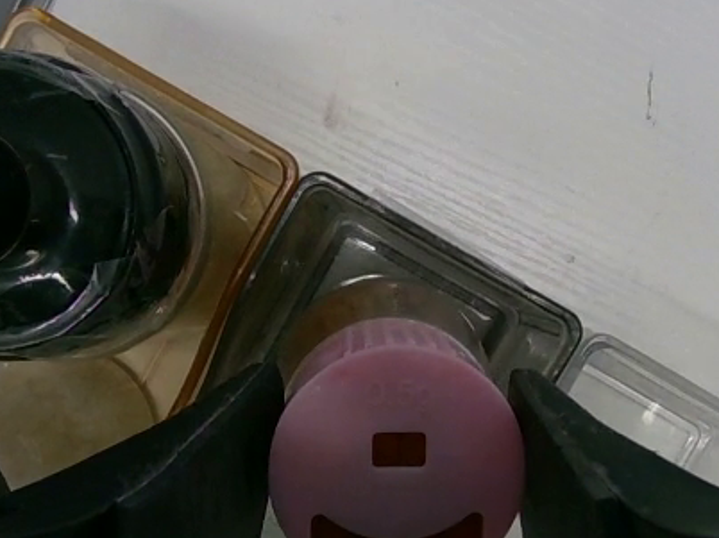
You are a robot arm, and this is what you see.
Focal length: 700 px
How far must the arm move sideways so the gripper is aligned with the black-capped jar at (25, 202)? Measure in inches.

left: 2.2 inches

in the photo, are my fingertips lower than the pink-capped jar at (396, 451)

no

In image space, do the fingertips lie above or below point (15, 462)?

above

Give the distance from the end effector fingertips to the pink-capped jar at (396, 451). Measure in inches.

about 1.5 inches

